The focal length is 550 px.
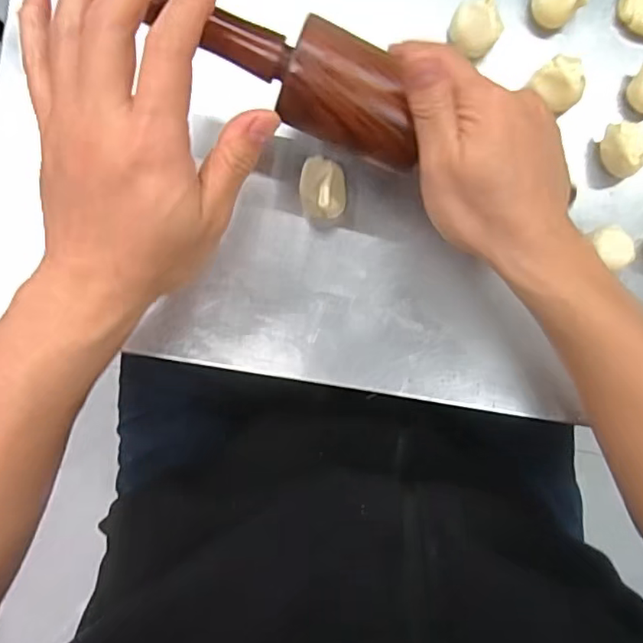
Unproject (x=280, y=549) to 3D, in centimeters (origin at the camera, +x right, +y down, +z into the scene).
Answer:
(-2.0, 11.5, 27.8)

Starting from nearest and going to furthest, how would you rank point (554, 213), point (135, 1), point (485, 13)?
point (135, 1), point (554, 213), point (485, 13)

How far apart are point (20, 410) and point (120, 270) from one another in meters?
0.086

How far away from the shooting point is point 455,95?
0.291 meters

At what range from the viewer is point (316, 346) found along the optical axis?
15.55 inches

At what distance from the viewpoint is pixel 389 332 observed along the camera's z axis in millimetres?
397

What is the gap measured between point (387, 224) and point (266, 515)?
21.0 cm

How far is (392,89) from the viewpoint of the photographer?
0.300 meters

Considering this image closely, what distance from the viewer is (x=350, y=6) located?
0.399 m

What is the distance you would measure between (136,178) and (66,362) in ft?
0.329

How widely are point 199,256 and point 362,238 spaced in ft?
0.457

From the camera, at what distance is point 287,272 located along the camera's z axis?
39.7 centimetres

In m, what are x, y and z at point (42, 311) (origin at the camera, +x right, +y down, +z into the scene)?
(-0.139, -0.005, 0.292)

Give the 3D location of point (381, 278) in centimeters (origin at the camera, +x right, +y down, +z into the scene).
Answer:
(4.4, -3.1, 39.5)

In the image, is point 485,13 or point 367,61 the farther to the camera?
point 485,13

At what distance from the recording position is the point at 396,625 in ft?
0.779

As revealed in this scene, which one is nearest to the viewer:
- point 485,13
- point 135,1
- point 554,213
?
point 135,1

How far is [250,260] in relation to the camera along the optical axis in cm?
39.9

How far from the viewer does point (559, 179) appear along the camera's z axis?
30.9 cm

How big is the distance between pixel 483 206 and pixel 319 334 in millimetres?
155

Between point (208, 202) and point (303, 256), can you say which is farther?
point (303, 256)

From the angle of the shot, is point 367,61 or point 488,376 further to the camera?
point 488,376

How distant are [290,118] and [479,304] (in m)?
0.179
